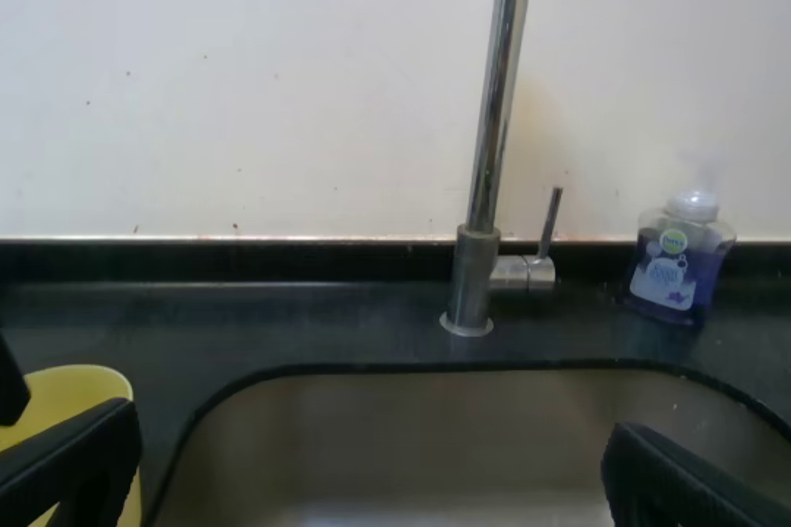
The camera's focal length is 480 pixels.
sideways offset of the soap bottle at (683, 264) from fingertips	23cm right.
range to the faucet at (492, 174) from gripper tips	27cm.
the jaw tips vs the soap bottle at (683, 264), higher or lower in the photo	Lower.
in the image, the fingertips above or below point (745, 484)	Above.
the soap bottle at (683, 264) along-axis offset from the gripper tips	27cm.
